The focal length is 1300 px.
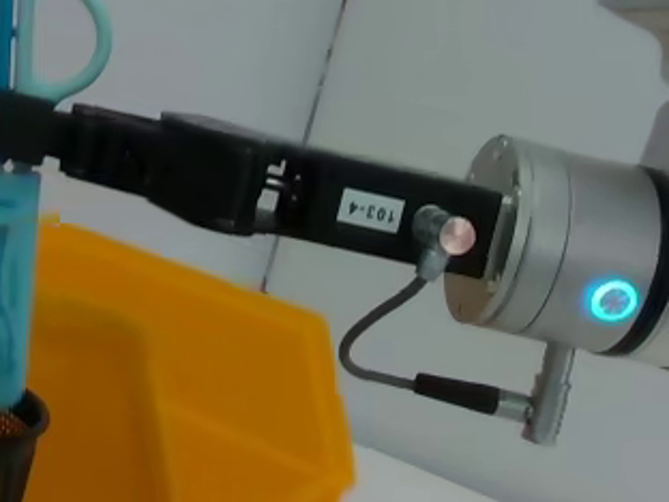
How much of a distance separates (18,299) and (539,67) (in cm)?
53.5

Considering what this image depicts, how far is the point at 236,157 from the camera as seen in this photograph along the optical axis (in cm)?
35.4

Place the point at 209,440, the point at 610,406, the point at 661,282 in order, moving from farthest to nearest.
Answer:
the point at 610,406, the point at 209,440, the point at 661,282

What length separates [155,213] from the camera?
76.6cm

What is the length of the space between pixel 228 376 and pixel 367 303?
0.329 meters

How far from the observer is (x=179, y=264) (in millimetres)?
586

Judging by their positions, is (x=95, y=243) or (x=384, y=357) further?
(x=384, y=357)

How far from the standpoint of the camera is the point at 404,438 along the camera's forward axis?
0.876m

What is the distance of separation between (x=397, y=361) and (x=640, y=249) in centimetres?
50.2

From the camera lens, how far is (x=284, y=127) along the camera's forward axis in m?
0.874

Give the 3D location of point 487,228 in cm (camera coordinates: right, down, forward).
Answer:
(4.4, -0.7, 38.0)

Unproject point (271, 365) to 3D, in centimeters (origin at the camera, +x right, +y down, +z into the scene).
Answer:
(-2.7, 4.9, 55.7)

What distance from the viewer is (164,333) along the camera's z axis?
0.578 metres

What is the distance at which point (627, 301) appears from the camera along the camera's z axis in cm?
38.6

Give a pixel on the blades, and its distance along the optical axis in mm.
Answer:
[3,286], 363 mm

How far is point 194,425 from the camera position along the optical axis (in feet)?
1.863

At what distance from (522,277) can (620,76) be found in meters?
0.469

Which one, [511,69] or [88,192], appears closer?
[88,192]
